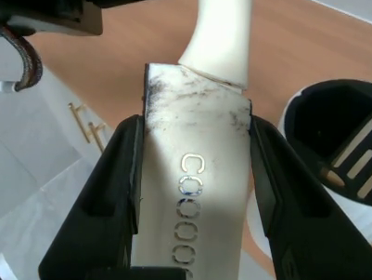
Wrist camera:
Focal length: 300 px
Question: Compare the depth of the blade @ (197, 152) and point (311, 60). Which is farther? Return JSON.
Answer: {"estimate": "point (311, 60)"}

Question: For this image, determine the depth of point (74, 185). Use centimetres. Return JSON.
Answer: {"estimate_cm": 136}

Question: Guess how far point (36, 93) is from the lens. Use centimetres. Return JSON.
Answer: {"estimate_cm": 104}

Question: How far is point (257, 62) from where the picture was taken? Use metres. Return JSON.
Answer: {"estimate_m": 0.67}

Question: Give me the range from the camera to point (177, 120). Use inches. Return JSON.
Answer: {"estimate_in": 5}

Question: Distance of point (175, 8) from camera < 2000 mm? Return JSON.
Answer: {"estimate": true}

